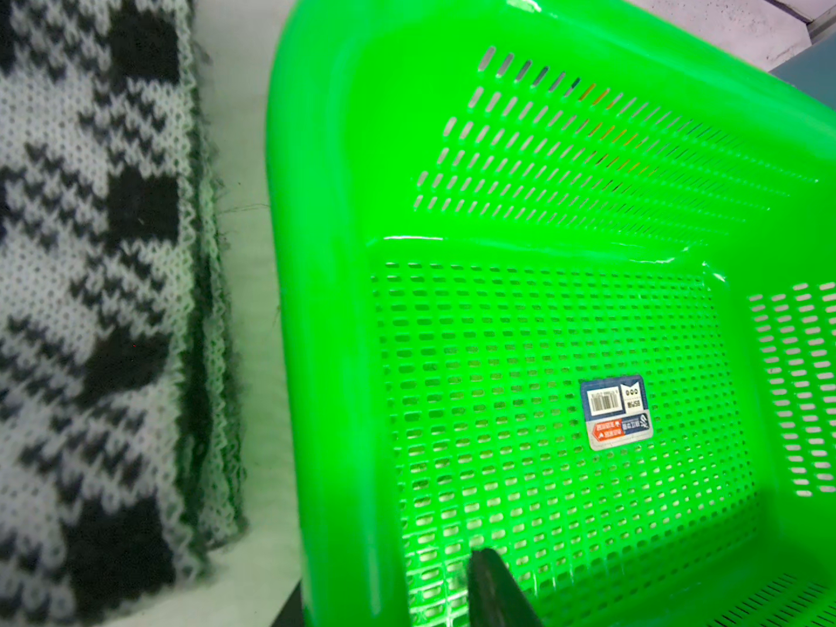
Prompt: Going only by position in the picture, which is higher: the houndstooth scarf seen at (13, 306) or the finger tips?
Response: The houndstooth scarf seen at (13, 306)

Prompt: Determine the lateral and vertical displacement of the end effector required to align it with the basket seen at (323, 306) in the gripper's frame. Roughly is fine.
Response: Left 2 centimetres / up 6 centimetres

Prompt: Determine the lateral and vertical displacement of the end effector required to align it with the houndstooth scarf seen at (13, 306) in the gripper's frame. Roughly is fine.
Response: Left 9 centimetres / up 5 centimetres

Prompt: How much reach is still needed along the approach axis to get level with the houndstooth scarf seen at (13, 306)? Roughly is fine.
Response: 2 centimetres

